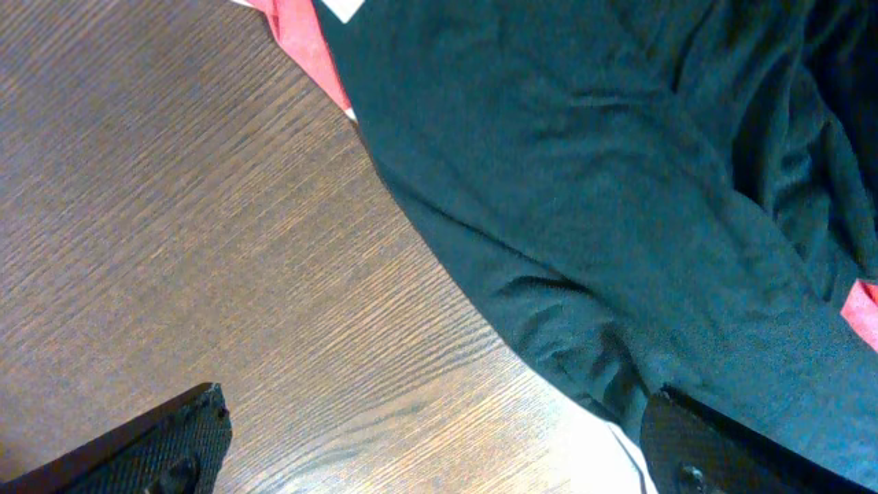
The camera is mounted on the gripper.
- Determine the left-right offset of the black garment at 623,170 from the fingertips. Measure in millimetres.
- right 103 mm
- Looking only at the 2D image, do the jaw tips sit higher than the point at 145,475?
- yes
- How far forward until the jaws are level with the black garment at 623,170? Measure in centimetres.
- 17.0 cm
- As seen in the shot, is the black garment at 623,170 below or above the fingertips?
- above
